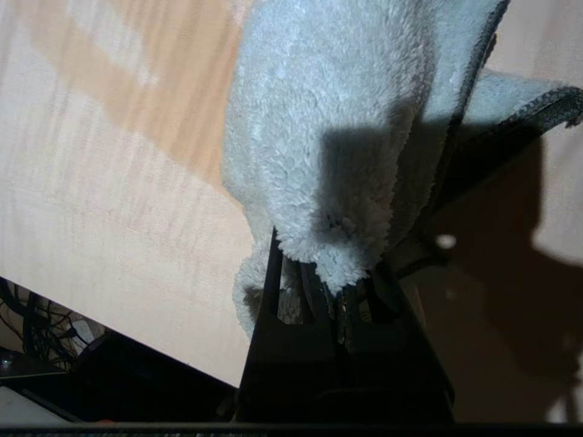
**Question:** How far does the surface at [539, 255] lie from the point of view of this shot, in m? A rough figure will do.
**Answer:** approximately 0.18 metres

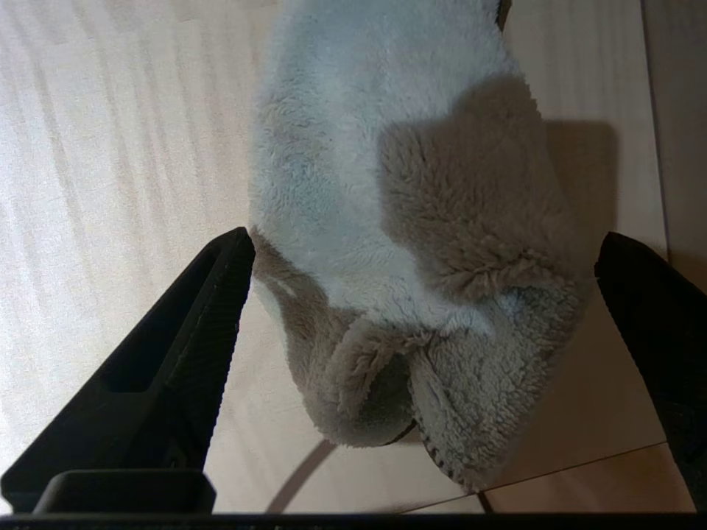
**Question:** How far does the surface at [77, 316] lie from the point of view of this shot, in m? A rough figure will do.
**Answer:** approximately 0.18 metres

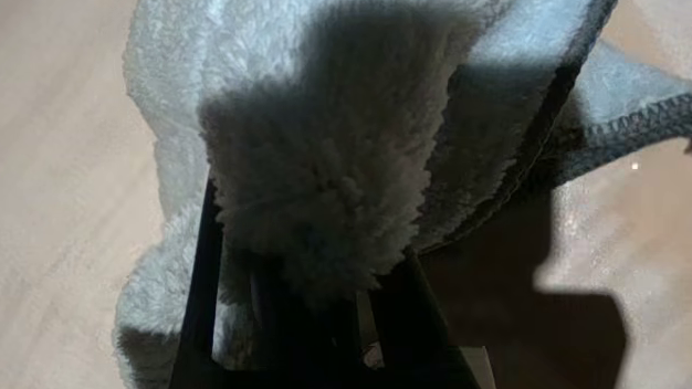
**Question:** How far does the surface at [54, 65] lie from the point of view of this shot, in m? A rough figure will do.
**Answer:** approximately 0.21 metres

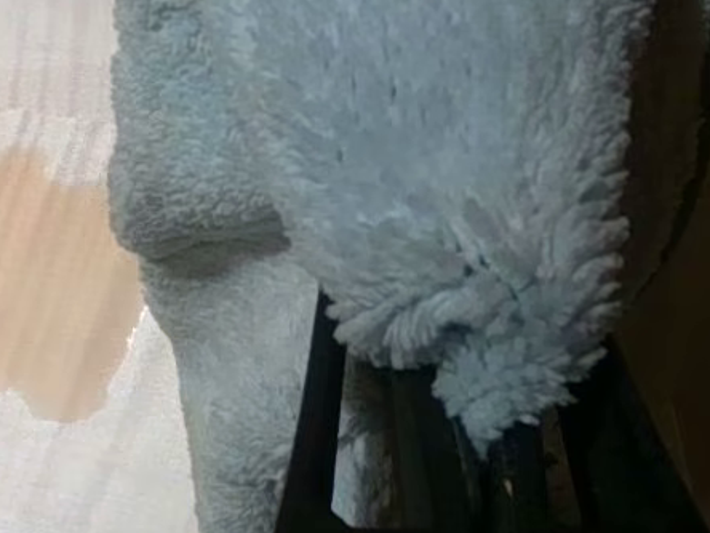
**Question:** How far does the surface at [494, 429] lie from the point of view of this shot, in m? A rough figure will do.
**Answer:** approximately 0.09 metres

